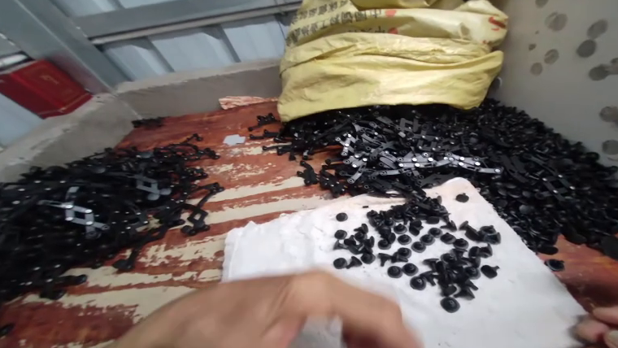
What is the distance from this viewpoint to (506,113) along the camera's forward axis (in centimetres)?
42.4

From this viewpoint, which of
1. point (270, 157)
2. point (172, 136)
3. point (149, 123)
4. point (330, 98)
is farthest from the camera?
point (149, 123)

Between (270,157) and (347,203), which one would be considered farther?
(270,157)

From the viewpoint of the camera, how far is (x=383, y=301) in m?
0.118

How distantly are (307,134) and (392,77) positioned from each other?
19.8 centimetres

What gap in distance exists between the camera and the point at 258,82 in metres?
0.742

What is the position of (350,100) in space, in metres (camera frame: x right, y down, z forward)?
(0.074, -0.170, 0.428)

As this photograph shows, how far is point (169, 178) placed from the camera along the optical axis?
53.6 centimetres

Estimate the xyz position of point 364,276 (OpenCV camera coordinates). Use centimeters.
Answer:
(6.3, 14.7, 27.5)

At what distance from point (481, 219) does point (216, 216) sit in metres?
0.385

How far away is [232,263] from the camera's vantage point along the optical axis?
331 mm

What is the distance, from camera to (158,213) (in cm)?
43.4

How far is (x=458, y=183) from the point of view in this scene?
331 millimetres

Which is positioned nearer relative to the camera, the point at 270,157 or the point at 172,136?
the point at 270,157

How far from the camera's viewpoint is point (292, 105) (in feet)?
1.693

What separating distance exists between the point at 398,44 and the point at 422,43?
0.040 metres

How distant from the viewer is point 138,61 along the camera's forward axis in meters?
0.810

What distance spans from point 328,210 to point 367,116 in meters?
0.221

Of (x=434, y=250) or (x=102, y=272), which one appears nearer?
(x=434, y=250)

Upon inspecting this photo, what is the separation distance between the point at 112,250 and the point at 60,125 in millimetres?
458

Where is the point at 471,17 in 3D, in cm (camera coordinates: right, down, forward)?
(25.3, -32.2, 35.7)

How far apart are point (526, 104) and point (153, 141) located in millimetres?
832

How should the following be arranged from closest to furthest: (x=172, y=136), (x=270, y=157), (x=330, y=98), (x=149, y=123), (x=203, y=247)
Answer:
(x=203, y=247) → (x=330, y=98) → (x=270, y=157) → (x=172, y=136) → (x=149, y=123)
